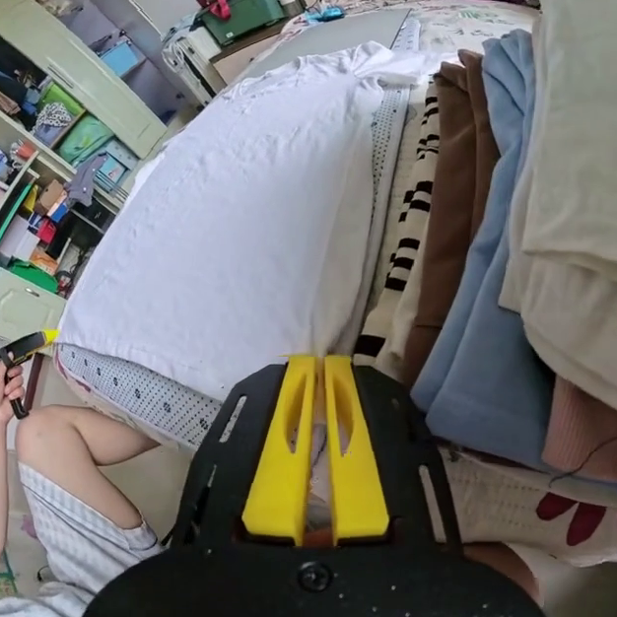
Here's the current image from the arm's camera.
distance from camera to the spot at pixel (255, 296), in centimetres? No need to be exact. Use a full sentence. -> The depth of the spot at pixel (255, 296) is 24 centimetres.
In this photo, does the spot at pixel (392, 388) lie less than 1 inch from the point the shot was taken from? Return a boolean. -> false
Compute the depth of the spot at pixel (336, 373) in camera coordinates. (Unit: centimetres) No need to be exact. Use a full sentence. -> From the viewpoint of this photo, the spot at pixel (336, 373) is 11 centimetres away.
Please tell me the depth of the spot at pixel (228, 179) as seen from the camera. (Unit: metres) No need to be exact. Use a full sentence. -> From where the picture was taken, the spot at pixel (228, 179) is about 0.34 metres away.
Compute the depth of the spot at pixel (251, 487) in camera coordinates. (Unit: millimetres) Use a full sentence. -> The estimated depth of the spot at pixel (251, 487) from the camera is 60 millimetres.
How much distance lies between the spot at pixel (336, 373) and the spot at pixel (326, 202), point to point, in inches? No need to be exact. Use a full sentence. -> Measured in 3D, the distance from the spot at pixel (336, 373) to the spot at pixel (326, 202) is 8 inches.
